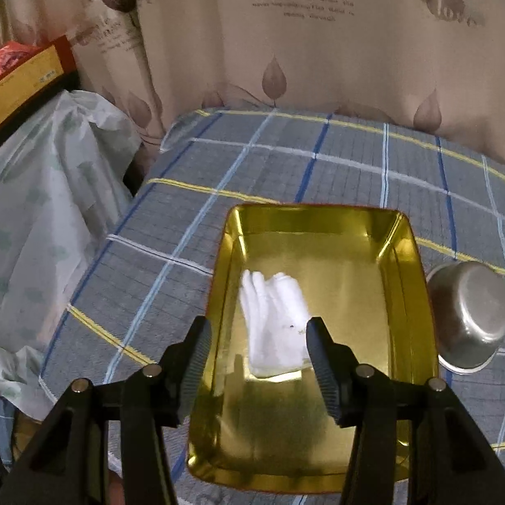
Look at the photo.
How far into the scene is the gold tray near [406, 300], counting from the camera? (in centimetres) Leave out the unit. 20.2
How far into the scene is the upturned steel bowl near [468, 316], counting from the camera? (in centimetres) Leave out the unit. 16.1
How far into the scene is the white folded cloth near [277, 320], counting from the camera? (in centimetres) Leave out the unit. 18.7
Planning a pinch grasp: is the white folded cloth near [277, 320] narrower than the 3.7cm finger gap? no
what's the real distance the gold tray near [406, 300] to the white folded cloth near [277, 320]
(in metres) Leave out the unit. 0.124
